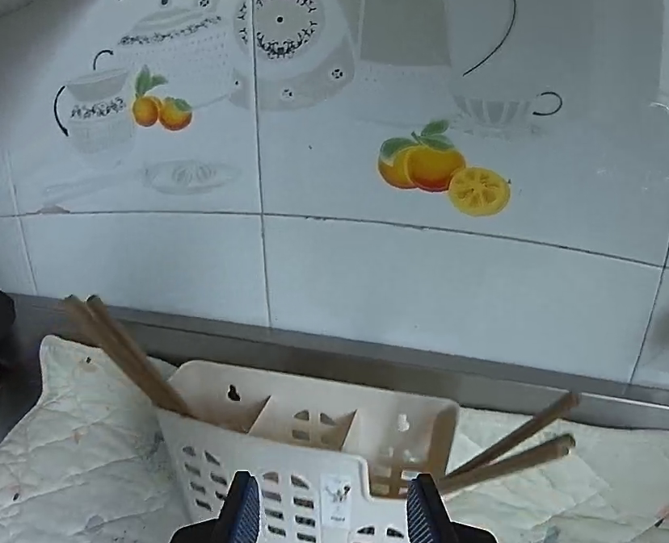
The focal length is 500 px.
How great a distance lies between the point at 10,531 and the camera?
0.338 meters

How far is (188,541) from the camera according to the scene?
86 mm

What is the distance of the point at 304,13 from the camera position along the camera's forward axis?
1.131 ft

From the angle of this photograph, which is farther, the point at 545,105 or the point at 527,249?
the point at 527,249

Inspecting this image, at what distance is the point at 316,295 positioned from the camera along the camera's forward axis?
0.434 metres

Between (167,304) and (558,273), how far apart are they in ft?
1.210

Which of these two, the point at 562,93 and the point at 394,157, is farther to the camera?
the point at 394,157

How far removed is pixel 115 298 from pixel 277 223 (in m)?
0.223

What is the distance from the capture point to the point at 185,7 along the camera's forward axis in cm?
36.6

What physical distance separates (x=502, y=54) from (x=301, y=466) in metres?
0.306

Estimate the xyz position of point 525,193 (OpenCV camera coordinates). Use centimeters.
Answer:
(13.9, -6.2, 34.7)

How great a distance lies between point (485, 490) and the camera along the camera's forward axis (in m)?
0.394

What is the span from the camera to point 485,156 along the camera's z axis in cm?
34.7

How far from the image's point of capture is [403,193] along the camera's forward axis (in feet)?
1.235

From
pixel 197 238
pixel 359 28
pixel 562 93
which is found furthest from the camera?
pixel 197 238

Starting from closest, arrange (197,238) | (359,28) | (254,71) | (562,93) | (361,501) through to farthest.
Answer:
(361,501) → (562,93) → (359,28) → (254,71) → (197,238)

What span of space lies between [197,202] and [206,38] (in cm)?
14.8

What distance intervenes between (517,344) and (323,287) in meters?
0.172

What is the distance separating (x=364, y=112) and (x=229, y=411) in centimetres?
24.6

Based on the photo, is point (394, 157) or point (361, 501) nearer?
point (361, 501)

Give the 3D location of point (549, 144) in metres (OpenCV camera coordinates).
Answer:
(0.153, -0.096, 0.328)

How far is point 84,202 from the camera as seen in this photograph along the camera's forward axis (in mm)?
473

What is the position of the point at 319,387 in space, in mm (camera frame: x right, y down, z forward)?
(-10, 78, 329)
